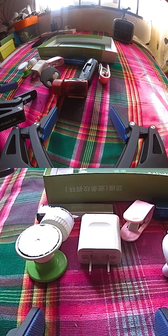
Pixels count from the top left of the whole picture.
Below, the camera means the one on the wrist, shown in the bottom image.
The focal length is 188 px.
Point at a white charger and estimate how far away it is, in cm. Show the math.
Position in the image: (99, 238)
Opposite edges: (78, 241), (120, 242)
Size in the image = √((120 - 78)² + (242 - 241)²) = 42 px
Real size ≈ 3.2 cm
Depth = focal length × real size / size in the image = 188 × 3.2 / 42 = 14.3 cm
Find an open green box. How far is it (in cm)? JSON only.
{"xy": [138, 189], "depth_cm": 18.9}
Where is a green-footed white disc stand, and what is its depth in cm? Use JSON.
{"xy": [41, 250], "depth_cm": 12.0}
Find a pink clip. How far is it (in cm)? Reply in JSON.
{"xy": [137, 219], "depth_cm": 14.8}
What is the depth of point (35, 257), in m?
0.117
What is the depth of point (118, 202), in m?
0.203
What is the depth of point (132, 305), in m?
0.128
